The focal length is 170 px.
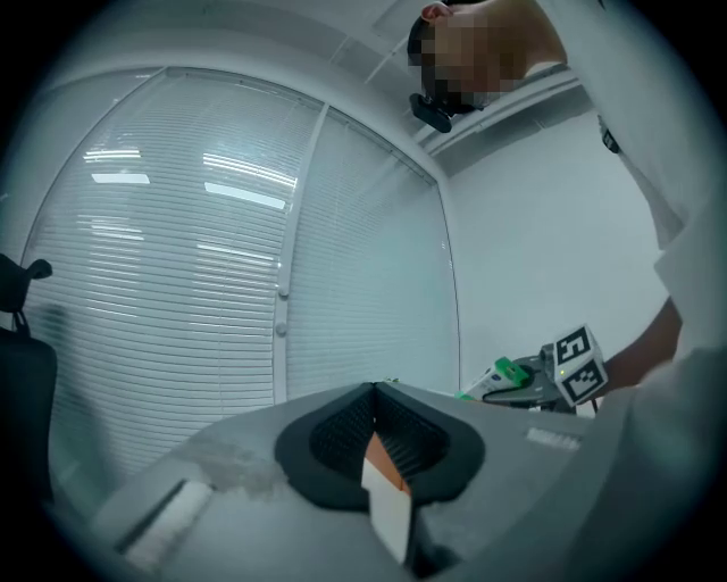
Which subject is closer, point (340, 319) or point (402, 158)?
point (340, 319)

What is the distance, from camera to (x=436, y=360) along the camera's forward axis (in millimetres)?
870

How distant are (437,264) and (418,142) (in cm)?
105.6

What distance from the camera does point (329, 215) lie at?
62.6cm

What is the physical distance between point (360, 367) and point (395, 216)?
0.738m

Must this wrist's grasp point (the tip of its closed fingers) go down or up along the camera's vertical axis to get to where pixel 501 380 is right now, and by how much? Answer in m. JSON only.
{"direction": "down", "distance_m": 0.094}

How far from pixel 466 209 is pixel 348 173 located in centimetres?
97.2

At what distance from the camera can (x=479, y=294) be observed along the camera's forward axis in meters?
1.006

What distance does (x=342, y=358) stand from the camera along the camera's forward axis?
574mm

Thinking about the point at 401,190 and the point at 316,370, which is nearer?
the point at 316,370

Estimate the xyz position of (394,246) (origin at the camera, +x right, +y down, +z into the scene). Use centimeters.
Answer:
(14.4, -21.9, 80.1)

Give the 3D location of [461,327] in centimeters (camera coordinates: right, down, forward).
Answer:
(64.1, 24.0, 103.4)

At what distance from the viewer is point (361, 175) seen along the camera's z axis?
755 millimetres

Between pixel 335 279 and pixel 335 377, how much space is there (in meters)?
0.347

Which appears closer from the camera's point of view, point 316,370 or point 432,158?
point 316,370

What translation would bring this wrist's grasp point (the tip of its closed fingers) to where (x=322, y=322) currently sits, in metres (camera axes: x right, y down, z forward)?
(-0.149, 0.048, 0.443)

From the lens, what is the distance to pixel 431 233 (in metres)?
1.012

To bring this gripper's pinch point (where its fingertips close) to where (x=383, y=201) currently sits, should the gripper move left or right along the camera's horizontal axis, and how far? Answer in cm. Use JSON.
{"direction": "right", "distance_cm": 8.6}

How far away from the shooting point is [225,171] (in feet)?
1.340

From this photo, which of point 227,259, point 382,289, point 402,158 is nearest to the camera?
point 227,259

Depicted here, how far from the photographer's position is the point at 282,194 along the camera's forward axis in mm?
521

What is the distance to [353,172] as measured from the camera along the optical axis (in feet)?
2.397

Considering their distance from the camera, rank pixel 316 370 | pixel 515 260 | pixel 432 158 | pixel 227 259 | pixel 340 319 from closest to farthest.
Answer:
pixel 227 259
pixel 316 370
pixel 340 319
pixel 515 260
pixel 432 158

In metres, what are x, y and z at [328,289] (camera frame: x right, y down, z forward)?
(-0.124, -0.008, 0.585)

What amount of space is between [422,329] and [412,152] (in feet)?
4.103

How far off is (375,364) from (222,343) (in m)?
0.527

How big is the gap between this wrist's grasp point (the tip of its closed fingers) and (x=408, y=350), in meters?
0.708
